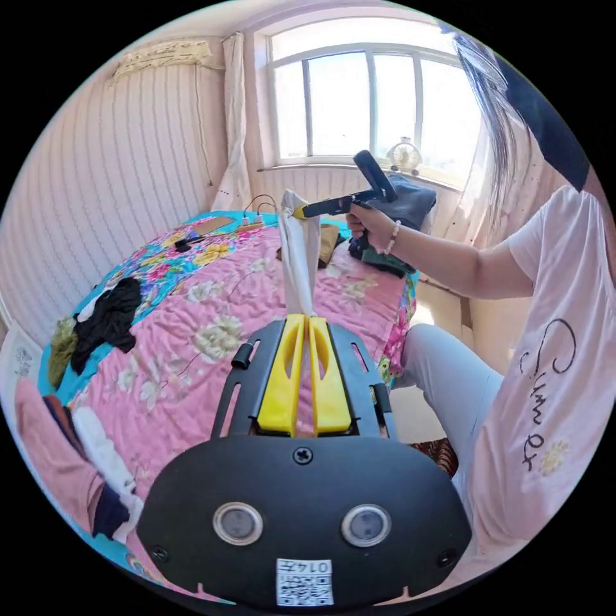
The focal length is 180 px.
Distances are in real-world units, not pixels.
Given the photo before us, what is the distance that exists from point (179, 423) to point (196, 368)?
175mm

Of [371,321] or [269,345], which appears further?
[371,321]

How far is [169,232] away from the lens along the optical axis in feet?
4.579

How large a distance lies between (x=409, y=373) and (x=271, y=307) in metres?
0.540

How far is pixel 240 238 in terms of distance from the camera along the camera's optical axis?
110.2cm

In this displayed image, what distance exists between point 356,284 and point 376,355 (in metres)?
0.315

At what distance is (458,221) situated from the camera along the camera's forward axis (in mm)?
1131

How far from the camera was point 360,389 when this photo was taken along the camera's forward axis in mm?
73

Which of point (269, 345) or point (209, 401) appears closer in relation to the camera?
point (269, 345)

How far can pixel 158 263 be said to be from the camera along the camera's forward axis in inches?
37.84

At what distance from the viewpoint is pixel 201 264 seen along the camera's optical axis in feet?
2.924

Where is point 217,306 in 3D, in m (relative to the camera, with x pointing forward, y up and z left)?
(0.646, 0.034, 0.356)

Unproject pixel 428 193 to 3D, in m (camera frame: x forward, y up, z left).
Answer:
(0.541, 0.494, -0.485)

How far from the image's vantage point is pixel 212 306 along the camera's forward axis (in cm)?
64.5

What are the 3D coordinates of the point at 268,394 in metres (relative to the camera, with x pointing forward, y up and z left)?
(0.071, -0.033, 0.017)

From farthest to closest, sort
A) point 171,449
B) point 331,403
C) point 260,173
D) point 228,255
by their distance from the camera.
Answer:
point 260,173, point 228,255, point 171,449, point 331,403

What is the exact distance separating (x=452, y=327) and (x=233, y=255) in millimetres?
1851

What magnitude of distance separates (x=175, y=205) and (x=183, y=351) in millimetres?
1862

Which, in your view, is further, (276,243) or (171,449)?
(276,243)

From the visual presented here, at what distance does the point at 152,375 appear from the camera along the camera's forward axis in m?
0.447

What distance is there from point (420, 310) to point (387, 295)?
113.0cm

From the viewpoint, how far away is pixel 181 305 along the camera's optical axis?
25.31 inches

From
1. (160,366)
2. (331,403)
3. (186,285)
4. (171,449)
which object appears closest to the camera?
(331,403)
